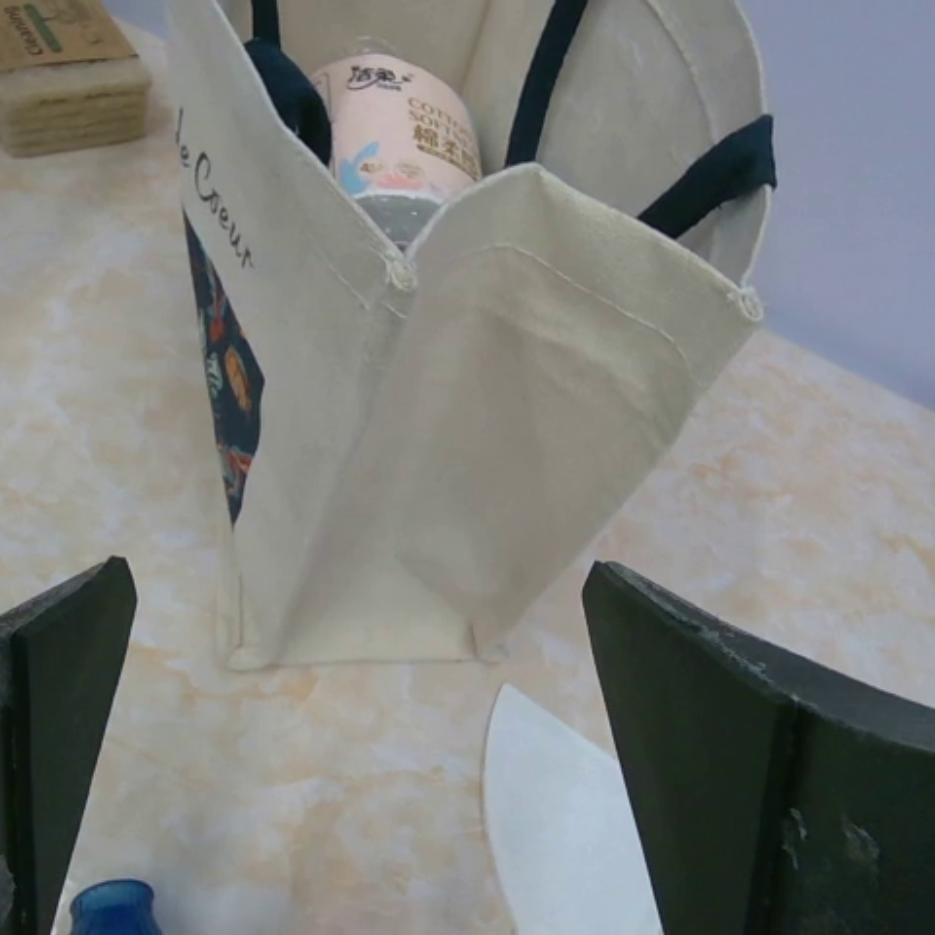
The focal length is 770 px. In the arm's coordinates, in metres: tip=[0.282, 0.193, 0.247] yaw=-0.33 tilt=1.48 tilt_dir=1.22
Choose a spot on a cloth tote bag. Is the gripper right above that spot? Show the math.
Cloth tote bag: at (441, 413)
Spot straight below the gripper: (238, 811)
Error right in the image ≈ 0.047 m
Error up in the image ≈ 0.109 m
Image right, in the arm's axes = (cos(yaw), sin(yaw)) = (cos(-0.33), sin(-0.33)) = (0.946, -0.324)
Image up, in the arm's axes = (-sin(yaw), cos(yaw)) = (0.324, 0.946)
Move = error right × image right + error up × image up = 0.047 × (0.946, -0.324) + 0.109 × (0.324, 0.946) = (0.080, 0.088) m
Target = tip + move = (0.282, 0.193) + (0.080, 0.088) = (0.362, 0.281) m
Distance to move = √(0.080² + 0.088²) = 0.119 m
Lined up (within 0.02 m)? 0.119 ≥ 0.02, so no
